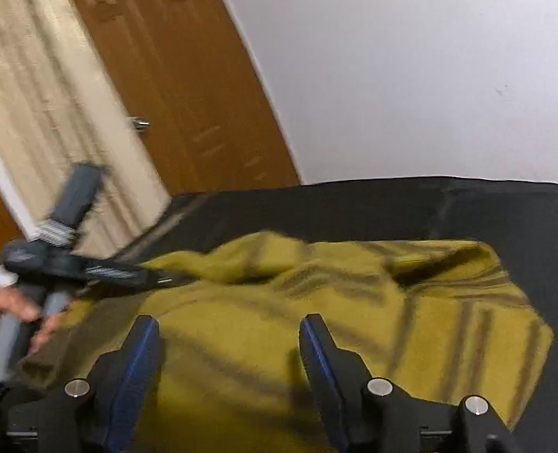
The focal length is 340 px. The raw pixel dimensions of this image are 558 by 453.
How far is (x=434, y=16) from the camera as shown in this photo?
1175 mm

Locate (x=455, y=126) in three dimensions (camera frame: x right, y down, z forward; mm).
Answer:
(840, -454, 1404)

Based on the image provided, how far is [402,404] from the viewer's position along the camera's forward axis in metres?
0.07

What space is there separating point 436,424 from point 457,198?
13.75 inches

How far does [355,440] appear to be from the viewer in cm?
6.9

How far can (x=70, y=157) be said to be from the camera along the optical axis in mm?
893

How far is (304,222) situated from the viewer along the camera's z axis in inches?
16.80

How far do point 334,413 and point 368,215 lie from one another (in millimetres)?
332

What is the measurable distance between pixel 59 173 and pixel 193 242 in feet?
2.26

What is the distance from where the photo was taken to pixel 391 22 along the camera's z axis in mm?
1294

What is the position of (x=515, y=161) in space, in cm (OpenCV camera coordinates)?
(111.3, -28.6, 129.0)

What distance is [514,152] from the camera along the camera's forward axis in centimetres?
127.4

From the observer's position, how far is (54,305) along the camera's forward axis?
0.19 meters

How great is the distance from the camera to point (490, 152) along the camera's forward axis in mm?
1353

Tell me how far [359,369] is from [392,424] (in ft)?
0.09

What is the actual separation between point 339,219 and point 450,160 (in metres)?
1.37

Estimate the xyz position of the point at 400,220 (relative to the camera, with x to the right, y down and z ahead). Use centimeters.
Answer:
(13.7, -0.6, 36.7)
